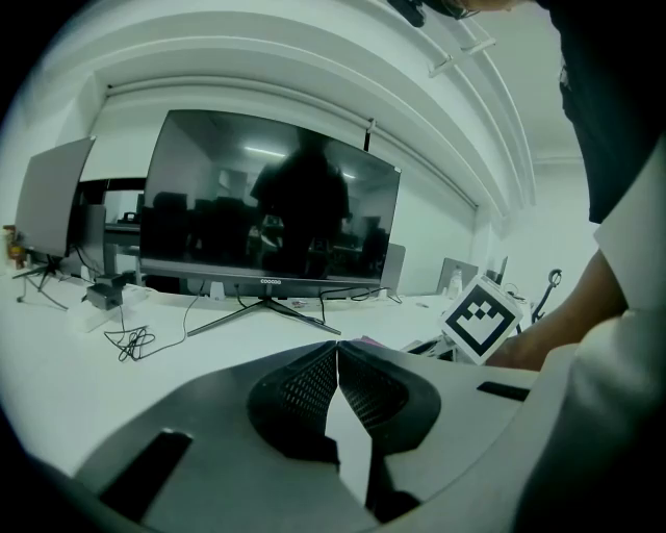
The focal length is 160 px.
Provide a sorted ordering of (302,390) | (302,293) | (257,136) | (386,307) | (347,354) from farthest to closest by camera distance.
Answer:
(386,307) > (302,293) > (257,136) > (347,354) > (302,390)

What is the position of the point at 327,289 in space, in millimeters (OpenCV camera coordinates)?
(-27, 88, 551)

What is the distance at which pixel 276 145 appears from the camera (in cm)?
26.7

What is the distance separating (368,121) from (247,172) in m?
0.929

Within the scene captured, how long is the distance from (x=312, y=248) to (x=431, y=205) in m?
1.229

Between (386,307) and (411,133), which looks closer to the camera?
(386,307)

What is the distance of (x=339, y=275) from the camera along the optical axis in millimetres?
396

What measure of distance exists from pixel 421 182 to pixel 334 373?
136.4 centimetres

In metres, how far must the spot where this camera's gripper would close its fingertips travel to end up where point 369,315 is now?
0.407

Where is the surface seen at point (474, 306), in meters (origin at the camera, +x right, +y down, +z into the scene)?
(0.139, 0.042, 0.124)

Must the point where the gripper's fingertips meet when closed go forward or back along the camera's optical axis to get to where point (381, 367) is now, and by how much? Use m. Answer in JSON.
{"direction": "back", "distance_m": 0.041}

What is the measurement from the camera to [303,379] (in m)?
0.067

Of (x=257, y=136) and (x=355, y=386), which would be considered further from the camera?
(x=257, y=136)

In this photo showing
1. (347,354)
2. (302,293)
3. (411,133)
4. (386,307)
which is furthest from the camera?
(411,133)

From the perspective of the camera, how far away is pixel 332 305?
527mm

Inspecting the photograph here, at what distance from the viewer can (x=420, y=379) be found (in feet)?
0.184

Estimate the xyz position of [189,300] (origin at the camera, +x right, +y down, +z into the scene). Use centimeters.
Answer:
(-40.9, 10.0, 34.5)

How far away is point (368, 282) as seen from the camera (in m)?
0.438

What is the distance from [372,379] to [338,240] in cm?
32.4

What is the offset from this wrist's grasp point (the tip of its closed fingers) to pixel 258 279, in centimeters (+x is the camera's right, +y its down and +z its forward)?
(-17.2, -2.2, 20.8)

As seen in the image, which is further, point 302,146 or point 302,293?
point 302,293

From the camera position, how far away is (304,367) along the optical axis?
0.230ft

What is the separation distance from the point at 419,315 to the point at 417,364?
21.96 inches

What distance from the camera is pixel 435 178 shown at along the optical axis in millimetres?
1108

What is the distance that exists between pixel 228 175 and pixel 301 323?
370mm

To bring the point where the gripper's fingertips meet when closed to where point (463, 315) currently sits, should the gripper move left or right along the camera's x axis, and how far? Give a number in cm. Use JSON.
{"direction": "right", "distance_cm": 12.3}

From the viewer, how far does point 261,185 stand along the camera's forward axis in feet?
0.912
